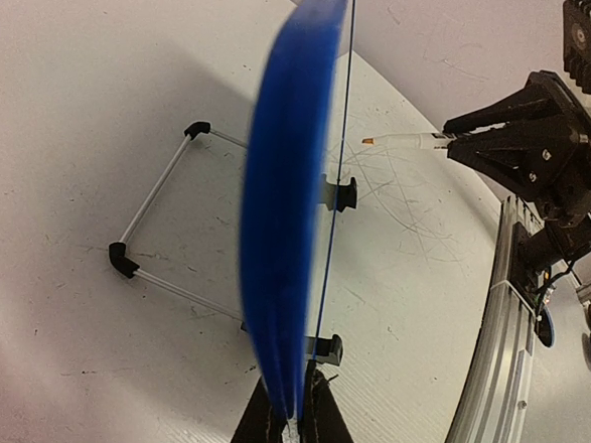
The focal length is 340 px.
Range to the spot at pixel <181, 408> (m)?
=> Depth: 0.175 meters.
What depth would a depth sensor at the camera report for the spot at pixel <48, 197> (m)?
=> Roughly 0.197 meters from the viewpoint.
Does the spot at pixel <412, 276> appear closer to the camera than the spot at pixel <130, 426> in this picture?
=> no
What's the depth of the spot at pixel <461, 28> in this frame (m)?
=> It's roughly 0.541 meters from the lens.
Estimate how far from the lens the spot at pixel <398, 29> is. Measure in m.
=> 0.612 meters or so.
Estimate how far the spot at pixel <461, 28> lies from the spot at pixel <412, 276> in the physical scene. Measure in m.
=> Straight line: 0.515 meters.
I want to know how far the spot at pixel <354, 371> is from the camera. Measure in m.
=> About 0.248 meters.
